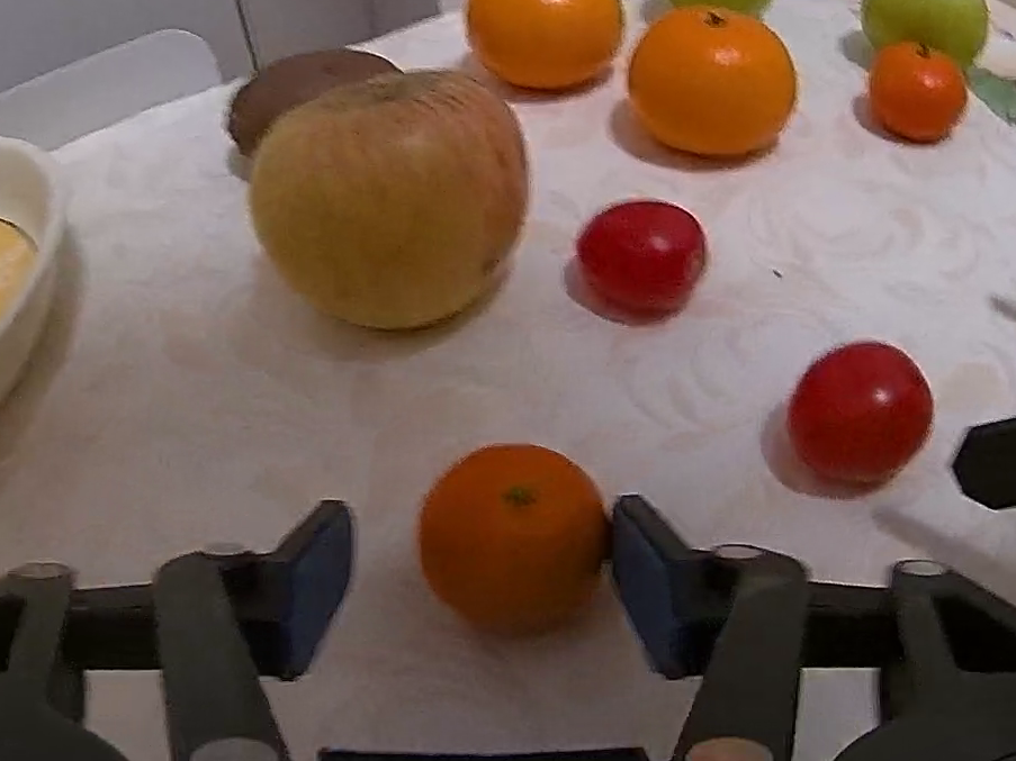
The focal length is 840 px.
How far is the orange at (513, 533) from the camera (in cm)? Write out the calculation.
Physical span ≈ 3.5 cm
Endpoints: (513, 444), (513, 633)
Span in pixels = 633 - 444 = 189 px
Depth = focal length · physical span / span in pixels = 840 · 3.5 / 189 = 15.6 cm
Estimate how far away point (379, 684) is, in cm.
15.3
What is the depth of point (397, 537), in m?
0.177
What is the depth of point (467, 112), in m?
0.193
